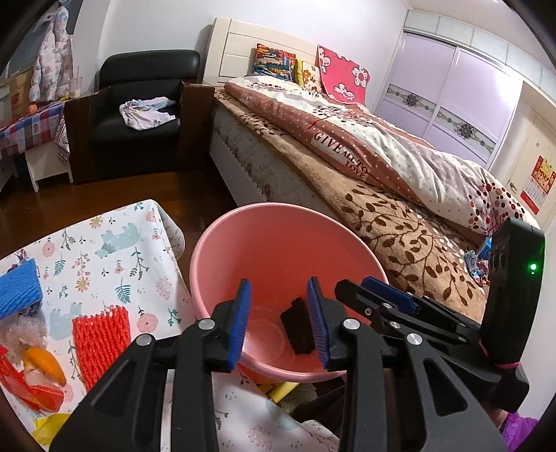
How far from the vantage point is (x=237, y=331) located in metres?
0.081

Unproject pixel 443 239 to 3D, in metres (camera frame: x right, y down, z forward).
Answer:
(0.383, 0.022, 0.391)

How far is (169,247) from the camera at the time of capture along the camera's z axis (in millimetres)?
234

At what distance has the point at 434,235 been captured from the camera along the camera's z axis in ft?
1.264

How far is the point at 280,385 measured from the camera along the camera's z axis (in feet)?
1.014

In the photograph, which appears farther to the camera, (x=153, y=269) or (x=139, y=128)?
(x=139, y=128)

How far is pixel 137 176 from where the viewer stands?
105.6 cm

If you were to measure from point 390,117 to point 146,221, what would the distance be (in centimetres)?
305.3

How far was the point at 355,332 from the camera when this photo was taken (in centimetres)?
7.2

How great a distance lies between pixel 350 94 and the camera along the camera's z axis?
1.854 metres

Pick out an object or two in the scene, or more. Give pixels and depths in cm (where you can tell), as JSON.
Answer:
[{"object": "pink bucket", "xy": [222, 240], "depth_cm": 24.4}, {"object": "bed", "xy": [400, 222], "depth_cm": 39.3}, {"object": "floral cloth", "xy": [115, 243], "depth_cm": 20.7}, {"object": "red wrapper", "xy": [38, 393]}, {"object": "clear bubble-wrap wad", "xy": [23, 332]}]

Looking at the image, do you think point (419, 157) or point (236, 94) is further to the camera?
point (236, 94)

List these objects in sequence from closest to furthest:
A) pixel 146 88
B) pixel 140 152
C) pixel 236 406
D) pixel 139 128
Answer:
1. pixel 236 406
2. pixel 139 128
3. pixel 140 152
4. pixel 146 88

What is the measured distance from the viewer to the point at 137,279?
0.189 meters

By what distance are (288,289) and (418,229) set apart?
0.301 meters

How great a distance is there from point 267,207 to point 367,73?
2.661 meters

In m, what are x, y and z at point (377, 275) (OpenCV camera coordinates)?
(0.125, 0.058, 0.247)

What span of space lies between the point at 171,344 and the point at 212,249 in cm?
16.1
